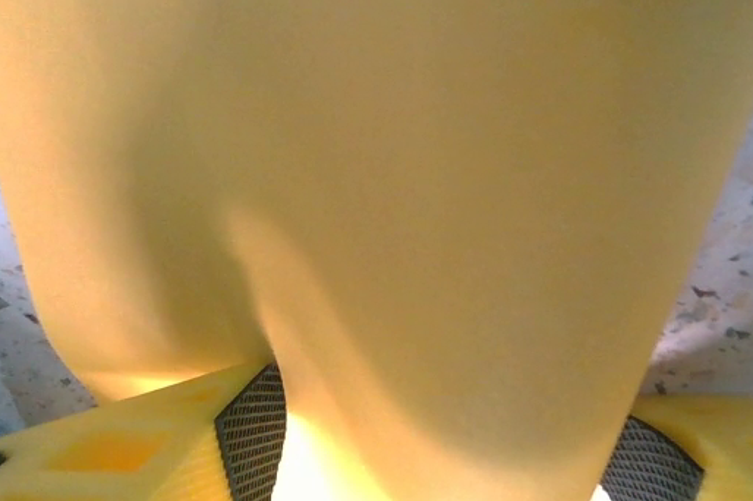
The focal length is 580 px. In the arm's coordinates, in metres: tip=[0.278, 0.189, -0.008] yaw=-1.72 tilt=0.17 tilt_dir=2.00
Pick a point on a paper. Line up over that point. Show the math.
Paper: at (441, 114)
Spot straight below the gripper: (451, 391)
Gap right in the picture ≈ 0.000 m
Gap up in the picture ≈ 0.052 m
Picture right, in the arm's axes = (cos(yaw), sin(yaw)) = (cos(-1.72), sin(-1.72)) = (-0.149, -0.989)
Picture up, in the arm's axes = (-sin(yaw), cos(yaw)) = (0.989, -0.149)
Move = gap right · picture right + gap up · picture up = 0.000 · (-0.149, -0.989) + 0.052 · (0.989, -0.149) = (0.051, -0.008) m
New position = tip + move = (0.278, 0.189) + (0.051, -0.008) = (0.329, 0.181) m
Length of the move = √(0.051² + (-0.008)²) = 0.052 m
Already lined up (within 0.02 m)? 0.052 ≥ 0.02, so no
